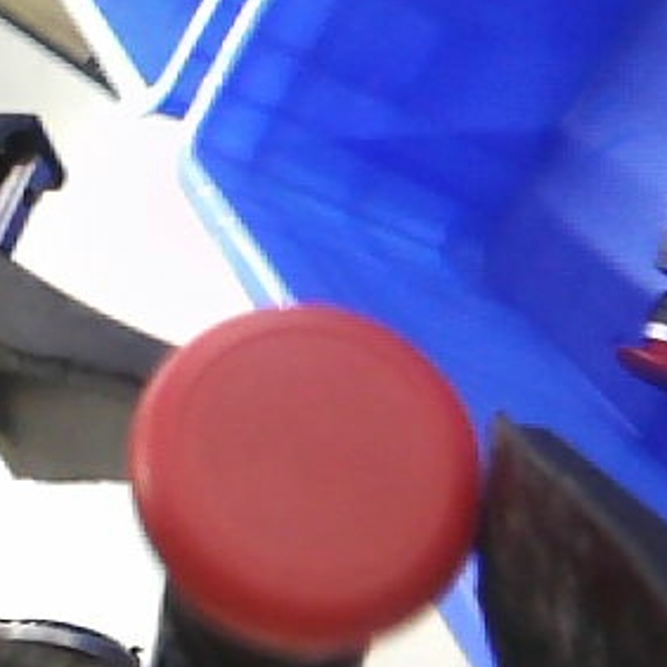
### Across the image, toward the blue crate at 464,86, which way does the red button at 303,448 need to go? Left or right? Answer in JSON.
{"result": "right"}

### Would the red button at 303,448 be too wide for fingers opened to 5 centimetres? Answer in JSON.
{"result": false}

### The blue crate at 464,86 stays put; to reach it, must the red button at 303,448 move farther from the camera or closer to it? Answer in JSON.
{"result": "farther"}

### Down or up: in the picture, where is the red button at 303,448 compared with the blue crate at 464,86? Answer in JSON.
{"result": "down"}

